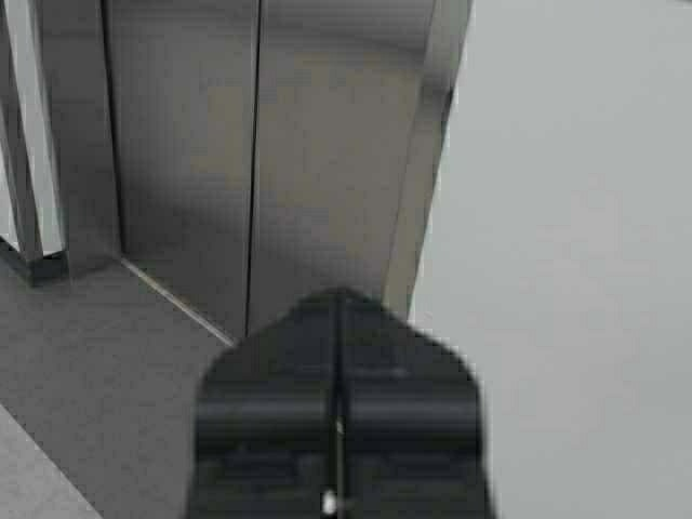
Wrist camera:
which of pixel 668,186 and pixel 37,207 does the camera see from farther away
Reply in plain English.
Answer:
Pixel 37,207, by depth.
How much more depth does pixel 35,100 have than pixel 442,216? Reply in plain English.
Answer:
By about 2.5 ft.
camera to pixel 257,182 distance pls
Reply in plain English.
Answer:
5.0 ft from the camera.
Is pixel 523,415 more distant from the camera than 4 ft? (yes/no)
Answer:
no
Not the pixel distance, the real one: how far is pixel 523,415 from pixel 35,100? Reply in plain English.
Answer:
~4.4 ft
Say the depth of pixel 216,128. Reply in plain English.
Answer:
Estimated at 5.0 ft.
